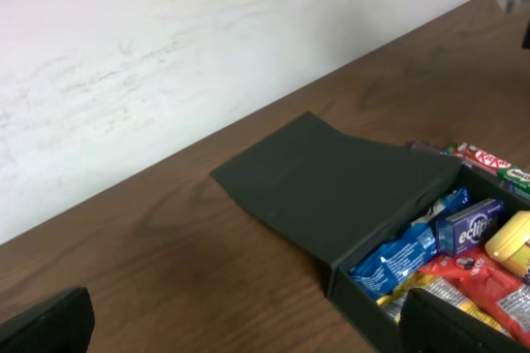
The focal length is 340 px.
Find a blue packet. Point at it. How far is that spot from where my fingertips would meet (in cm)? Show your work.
Where the fingertips would meet: pixel (239, 304), depth: about 9.5 cm
Blue packet: pixel (383, 269), depth: about 33.8 cm
Ahead = object depth - fingertip depth = 33.8 - 9.5 = 24.3 cm
Right of the fingertips: about 14.3 cm
Down from the fingertips: about 5.1 cm
Total distance = sqrt(ahead^2 + right^2 + down^2) = sqrt(24.3^2 + 14.3^2 + 5.1^2) = 28.7 cm
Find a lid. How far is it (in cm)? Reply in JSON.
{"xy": [524, 223], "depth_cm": 31.2}
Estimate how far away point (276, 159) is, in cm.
50.7
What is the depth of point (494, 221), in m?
0.347
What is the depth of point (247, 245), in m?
0.429
